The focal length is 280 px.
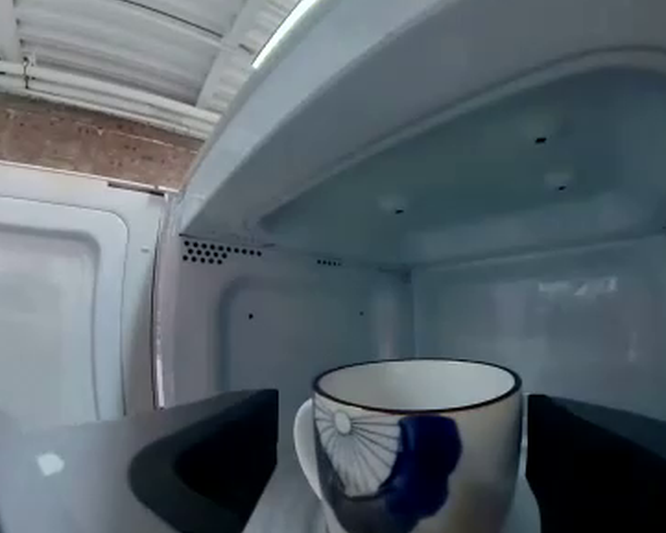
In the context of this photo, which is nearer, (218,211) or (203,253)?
(218,211)

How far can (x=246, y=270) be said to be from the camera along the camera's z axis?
0.741 feet

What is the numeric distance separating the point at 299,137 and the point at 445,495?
4.95 inches

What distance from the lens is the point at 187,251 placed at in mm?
197

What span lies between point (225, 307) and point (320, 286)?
9.9 cm

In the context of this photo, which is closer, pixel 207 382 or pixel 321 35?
pixel 321 35

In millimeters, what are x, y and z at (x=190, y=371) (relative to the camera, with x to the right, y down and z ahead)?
(-103, 73, 189)

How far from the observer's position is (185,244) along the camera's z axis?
19.7cm

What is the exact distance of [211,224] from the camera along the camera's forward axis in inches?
6.83

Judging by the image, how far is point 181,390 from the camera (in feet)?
0.60

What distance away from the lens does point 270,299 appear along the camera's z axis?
24.5cm

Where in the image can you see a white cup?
(425, 530)

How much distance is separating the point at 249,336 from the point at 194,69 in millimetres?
3023

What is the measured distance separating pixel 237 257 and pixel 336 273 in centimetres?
11.1

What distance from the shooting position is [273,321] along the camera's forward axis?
0.25 metres

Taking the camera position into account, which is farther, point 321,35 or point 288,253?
point 288,253

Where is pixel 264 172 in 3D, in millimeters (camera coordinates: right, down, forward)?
(-29, -38, 113)

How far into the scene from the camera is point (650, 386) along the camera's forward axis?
0.435 ft
